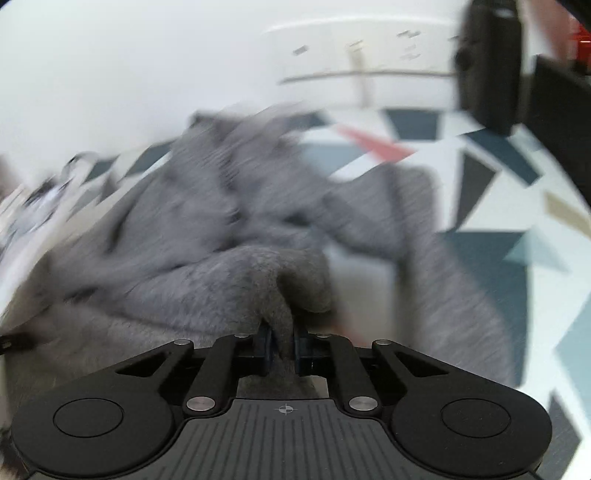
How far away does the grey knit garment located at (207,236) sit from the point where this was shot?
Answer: 0.170 m
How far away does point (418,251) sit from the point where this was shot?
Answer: 0.161 m
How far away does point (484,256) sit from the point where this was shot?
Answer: 0.183 m
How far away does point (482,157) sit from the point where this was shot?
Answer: 0.260 m
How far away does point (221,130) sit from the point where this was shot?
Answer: 0.223 m
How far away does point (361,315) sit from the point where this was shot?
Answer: 0.182 m
